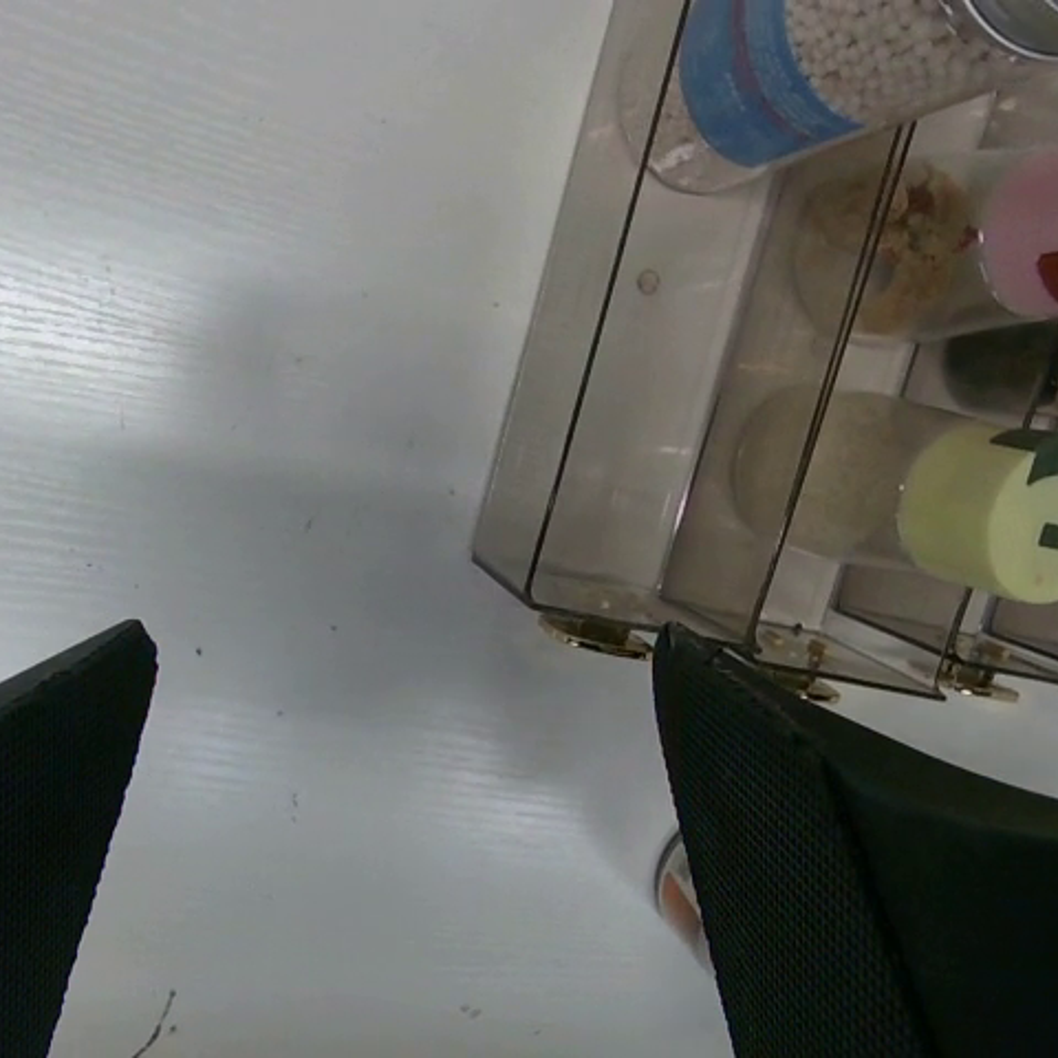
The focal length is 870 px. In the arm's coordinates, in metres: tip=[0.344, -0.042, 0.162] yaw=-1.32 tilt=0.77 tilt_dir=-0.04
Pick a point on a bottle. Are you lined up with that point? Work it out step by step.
Bottle: pixel (997, 236)
Going straight down, the gripper lands at: (299, 518)
Offset right in the image ≈ 0.186 m
Offset up in the image ≈ 0.086 m
Image right, in the arm's axes = (cos(yaw), sin(yaw)) = (cos(-1.32), sin(-1.32)) = (0.248, -0.969)
Image up, in the arm's axes = (-sin(yaw), cos(yaw)) = (0.969, 0.248)
Move = offset right * image right + offset up * image up = 0.186 * (0.248, -0.969) + 0.086 * (0.969, 0.248) = (0.129, -0.159) m
New position = tip + move = (0.344, -0.042) + (0.129, -0.159) = (0.473, -0.201) m
Length of the move = sqrt(0.129^2 + (-0.159)^2) = 0.205 m
Lined up (within 0.02 m)? 0.205 >= 0.02, so no
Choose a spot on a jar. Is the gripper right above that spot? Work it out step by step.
Jar: pixel (1001, 512)
Going straight down, the gripper lands at: (299, 518)
Offset right in the image ≈ 0.172 m
Offset up in the image ≈ 0.012 m
Image right, in the arm's axes = (cos(yaw), sin(yaw)) = (cos(-1.32), sin(-1.32)) = (0.248, -0.969)
Image up, in the arm's axes = (-sin(yaw), cos(yaw)) = (0.969, 0.248)
Move = offset right * image right + offset up * image up = 0.172 * (0.248, -0.969) + 0.012 * (0.969, 0.248) = (0.054, -0.164) m
New position = tip + move = (0.344, -0.042) + (0.054, -0.164) = (0.398, -0.206) m
Length of the move = sqrt(0.054^2 + (-0.164)^2) = 0.173 m
Lined up (within 0.02 m)? 0.173 >= 0.02, so no
